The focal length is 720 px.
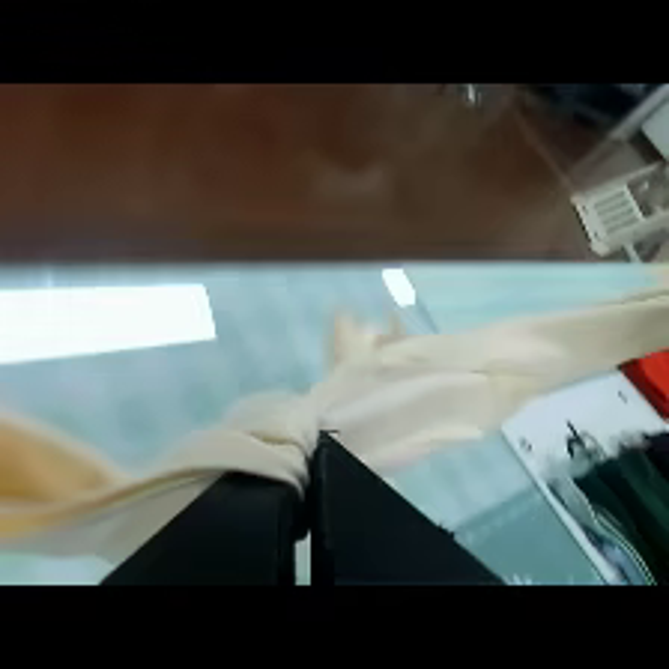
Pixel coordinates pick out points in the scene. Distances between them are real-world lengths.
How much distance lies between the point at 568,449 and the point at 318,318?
18.07 inches

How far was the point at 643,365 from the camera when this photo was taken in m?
1.410

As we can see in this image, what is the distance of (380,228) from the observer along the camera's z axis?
3.904 ft

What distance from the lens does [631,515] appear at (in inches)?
40.73

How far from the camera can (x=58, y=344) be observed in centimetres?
67.7

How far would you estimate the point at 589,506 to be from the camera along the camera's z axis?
1.020 m

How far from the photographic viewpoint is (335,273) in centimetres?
102.4

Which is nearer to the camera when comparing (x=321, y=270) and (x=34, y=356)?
(x=34, y=356)

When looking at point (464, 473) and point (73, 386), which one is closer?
point (73, 386)

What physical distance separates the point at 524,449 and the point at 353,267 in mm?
360

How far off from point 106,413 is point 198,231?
310 millimetres

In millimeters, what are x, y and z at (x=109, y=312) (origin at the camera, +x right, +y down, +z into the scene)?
(-208, -35, 737)

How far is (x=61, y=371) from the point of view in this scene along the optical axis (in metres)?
0.666

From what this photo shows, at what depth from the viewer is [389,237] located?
3.896 feet

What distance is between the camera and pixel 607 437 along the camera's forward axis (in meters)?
1.182

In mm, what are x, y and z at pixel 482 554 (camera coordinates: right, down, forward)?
(198, 242, 834)

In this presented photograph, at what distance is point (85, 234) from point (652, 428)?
1.043 meters

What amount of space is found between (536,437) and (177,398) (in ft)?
1.921

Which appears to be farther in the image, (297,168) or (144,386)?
(297,168)

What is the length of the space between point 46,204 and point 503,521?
65.3 centimetres

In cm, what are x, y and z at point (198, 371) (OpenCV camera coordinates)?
(-11.9, 2.7, 75.4)
